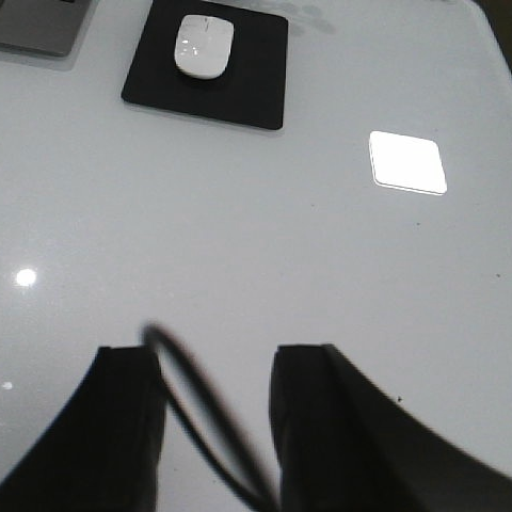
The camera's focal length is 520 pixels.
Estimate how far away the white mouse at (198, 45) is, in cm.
54.9
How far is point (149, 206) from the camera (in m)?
0.447
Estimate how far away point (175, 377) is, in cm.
36.2
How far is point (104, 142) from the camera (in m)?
0.484
